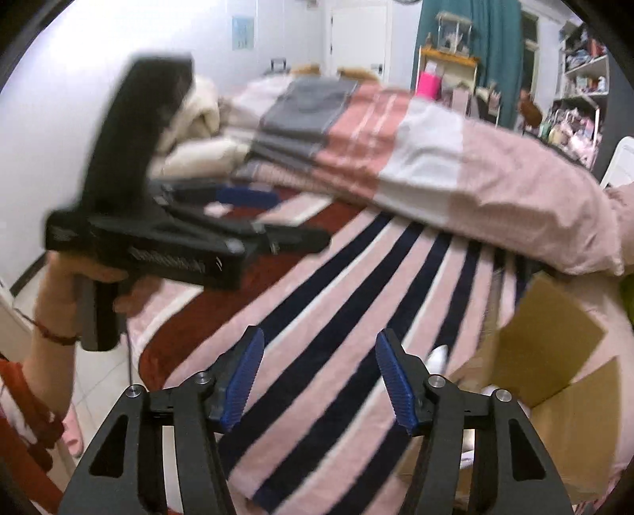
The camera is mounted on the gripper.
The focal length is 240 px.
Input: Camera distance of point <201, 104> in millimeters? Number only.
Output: 523
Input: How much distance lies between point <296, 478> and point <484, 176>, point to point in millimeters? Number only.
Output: 578
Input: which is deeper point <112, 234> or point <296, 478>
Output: point <296, 478>
